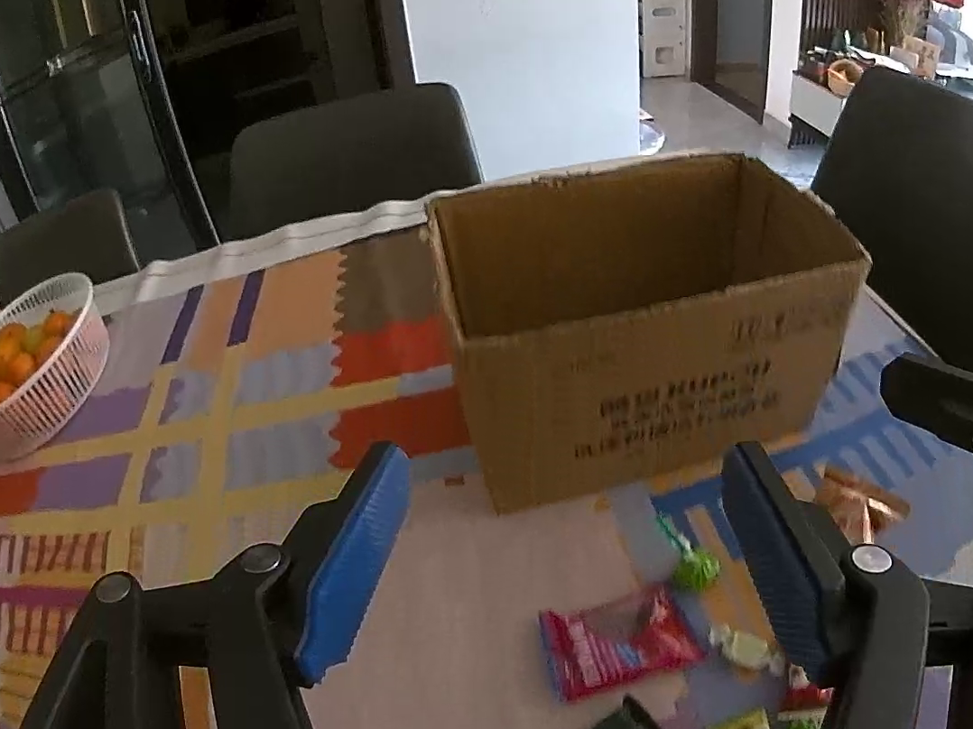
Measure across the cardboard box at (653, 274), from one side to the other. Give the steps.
Physical size ~ 20.2 cm
Opposite edges: (632, 165), (691, 462)
Apparent size = sqrt((691 - 632)**2 + (462 - 165)**2) = 303 px
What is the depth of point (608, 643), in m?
0.25
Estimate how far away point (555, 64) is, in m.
1.36
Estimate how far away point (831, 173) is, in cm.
82.3
